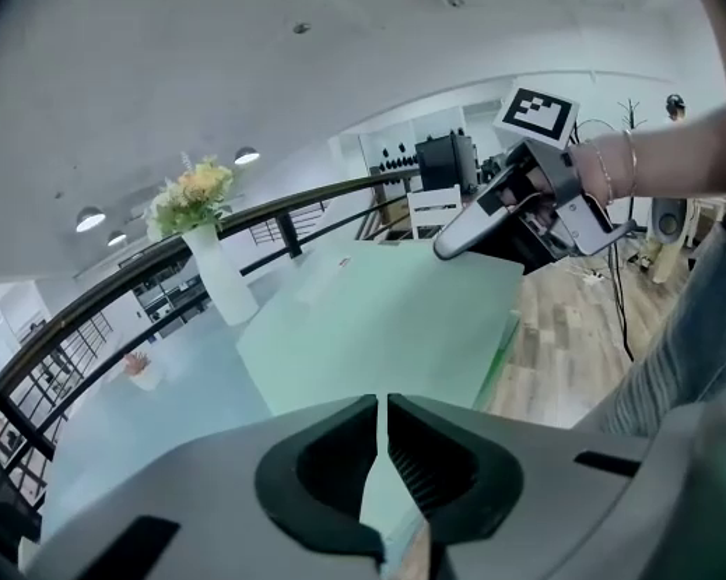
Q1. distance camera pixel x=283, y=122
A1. 3349 mm

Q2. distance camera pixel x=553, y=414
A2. 622 mm

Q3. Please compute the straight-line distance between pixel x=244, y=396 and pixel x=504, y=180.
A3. 387 mm

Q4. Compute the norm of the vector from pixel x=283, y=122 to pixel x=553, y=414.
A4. 5228 mm

